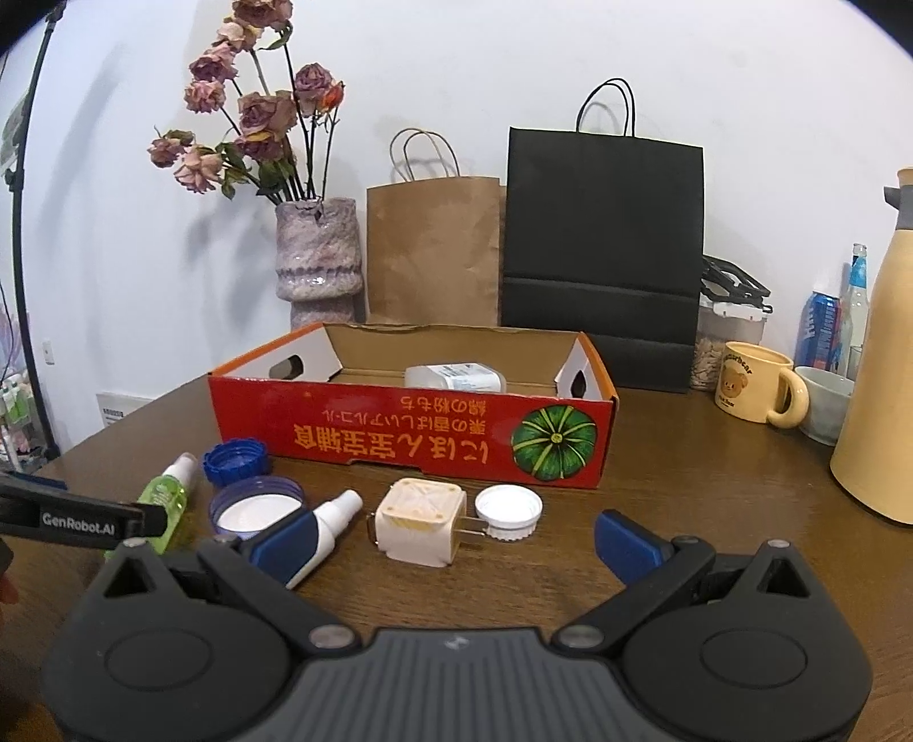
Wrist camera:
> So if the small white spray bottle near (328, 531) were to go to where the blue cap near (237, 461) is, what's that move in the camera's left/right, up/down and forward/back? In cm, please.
left 10, up 3, forward 8
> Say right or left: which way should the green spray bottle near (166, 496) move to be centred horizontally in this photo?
right
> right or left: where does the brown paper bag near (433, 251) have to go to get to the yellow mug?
right
